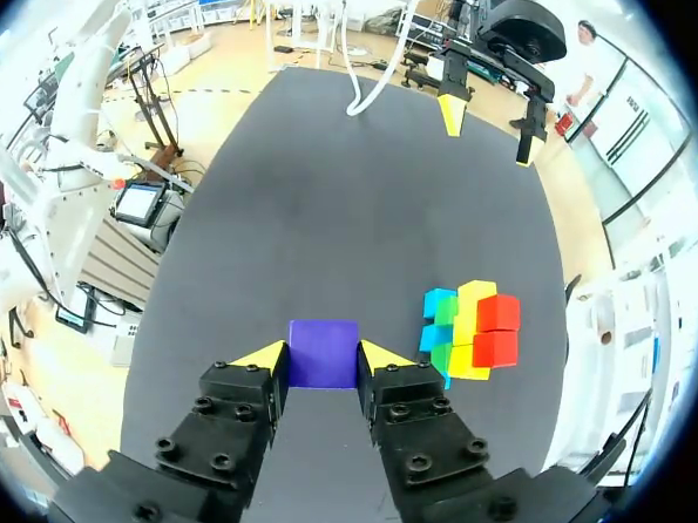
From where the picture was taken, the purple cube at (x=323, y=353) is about 9.4 cm away.
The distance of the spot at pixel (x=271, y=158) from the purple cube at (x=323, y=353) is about 32.1 cm.
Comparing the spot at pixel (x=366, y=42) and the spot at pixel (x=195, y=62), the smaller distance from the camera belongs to the spot at pixel (x=195, y=62).
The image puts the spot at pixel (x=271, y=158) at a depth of 33.2 cm.
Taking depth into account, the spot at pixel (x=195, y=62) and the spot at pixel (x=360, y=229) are 301.0 cm apart.
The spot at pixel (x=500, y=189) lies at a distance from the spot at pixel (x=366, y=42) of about 325.5 cm.
